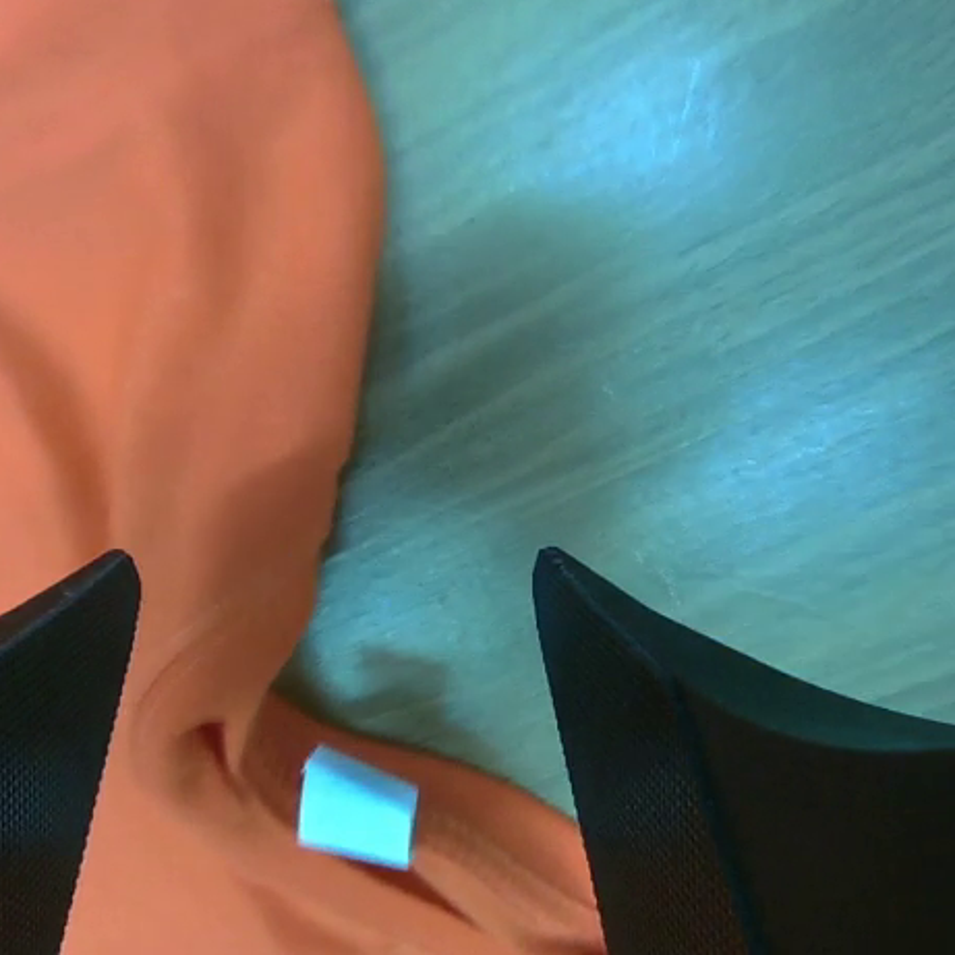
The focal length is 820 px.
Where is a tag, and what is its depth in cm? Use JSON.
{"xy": [355, 811], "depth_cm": 18.2}
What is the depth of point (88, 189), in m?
0.19
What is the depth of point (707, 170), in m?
0.16
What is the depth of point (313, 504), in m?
0.20
